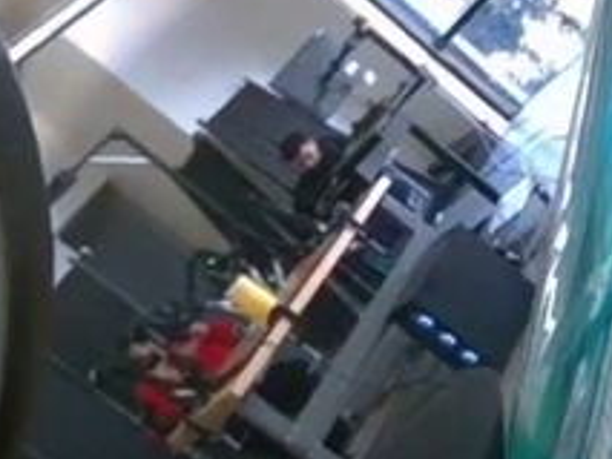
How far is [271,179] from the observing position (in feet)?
14.122

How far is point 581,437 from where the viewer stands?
0.077m

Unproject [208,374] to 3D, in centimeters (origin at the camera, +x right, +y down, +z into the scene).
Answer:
(-34.8, 54.7, 366.0)

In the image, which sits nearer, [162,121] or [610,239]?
[610,239]

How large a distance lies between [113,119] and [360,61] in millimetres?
1225

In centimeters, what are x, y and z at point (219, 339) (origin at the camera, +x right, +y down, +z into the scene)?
(-30.8, 42.0, 368.2)

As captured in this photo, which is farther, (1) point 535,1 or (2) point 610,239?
(1) point 535,1

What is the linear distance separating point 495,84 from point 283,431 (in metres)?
2.619

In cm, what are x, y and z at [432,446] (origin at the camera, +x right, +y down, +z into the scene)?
(1.1, 1.9, 8.2)

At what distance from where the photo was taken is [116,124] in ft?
15.235

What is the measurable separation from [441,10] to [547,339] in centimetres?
531.7

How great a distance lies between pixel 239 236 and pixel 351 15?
166.4 cm

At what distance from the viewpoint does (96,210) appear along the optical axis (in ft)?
14.132

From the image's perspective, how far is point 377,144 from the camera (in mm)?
4568

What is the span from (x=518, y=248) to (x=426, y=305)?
2.798ft

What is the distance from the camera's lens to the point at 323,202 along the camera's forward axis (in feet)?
14.132

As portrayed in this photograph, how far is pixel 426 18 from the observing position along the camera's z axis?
5244 mm

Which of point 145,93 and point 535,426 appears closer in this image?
point 535,426

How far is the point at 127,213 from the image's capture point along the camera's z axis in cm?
433.6

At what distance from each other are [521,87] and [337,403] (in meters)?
2.447

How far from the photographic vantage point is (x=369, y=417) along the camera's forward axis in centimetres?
379.3
